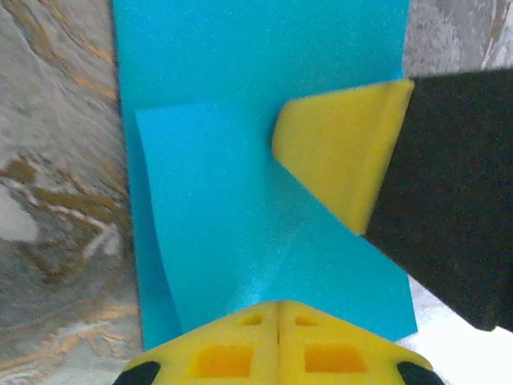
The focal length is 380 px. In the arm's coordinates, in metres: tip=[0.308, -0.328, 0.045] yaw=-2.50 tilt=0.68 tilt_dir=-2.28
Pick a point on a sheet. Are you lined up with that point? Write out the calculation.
Sheet: at (247, 45)
Where the gripper would land if lowered straight down: (224, 281)
Gap right in the image ≈ 0.010 m
Gap up in the image ≈ 0.065 m
Image right, in the arm's axes = (cos(yaw), sin(yaw)) = (cos(-2.50), sin(-2.50)) = (-0.801, -0.598)
Image up, in the arm's axes = (-sin(yaw), cos(yaw)) = (0.598, -0.801)
Move = gap right · image right + gap up · image up = 0.010 · (-0.801, -0.598) + 0.065 · (0.598, -0.801) = (0.031, -0.058) m
Target = tip + move = (0.308, -0.328) + (0.031, -0.058) = (0.339, -0.386) m
Distance to move = √(0.031² + (-0.058)²) = 0.066 m
Lined up (within 0.02 m)? 0.066 ≥ 0.02, so no
